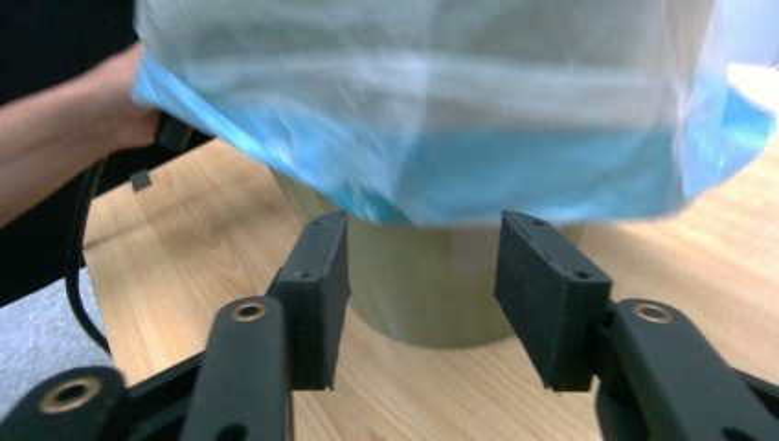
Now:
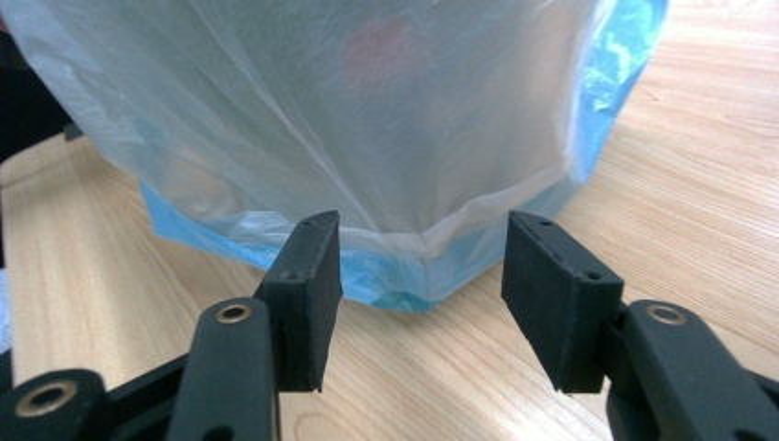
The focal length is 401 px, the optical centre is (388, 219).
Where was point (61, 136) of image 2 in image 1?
[129, 184]
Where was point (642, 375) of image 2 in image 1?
on the gripper
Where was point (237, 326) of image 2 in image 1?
on the gripper
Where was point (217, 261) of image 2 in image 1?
hidden
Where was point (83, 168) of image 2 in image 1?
[155, 221]
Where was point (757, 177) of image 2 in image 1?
out of view
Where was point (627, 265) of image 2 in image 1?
hidden
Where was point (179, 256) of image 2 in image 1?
hidden
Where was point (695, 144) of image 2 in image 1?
[738, 232]
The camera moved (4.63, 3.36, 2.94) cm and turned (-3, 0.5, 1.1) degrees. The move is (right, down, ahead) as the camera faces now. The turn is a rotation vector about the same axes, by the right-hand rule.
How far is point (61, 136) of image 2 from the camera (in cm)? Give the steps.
Match in image 1: (129, 184)
Lens distortion: small
Without the rotation = (129, 184) rotated by (3, -0.5, -1.1) degrees = (122, 168)
Disparity in x = 122 − 61 = 61 px
Pixels from centre = 122 − 388 = -266 px
Depth = (focal length × move right − pixels from centre × move ahead) / disparity = (401 × 4.63 − (-266) × 2.94) / 61 = (1856.63 − (-782.04)) / 61 = 2638.67 / 61 = 43.3 cm
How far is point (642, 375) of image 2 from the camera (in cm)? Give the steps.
Match in image 1: it moves with the camera, so can't triangulate
Depth ≈ 5.9 cm
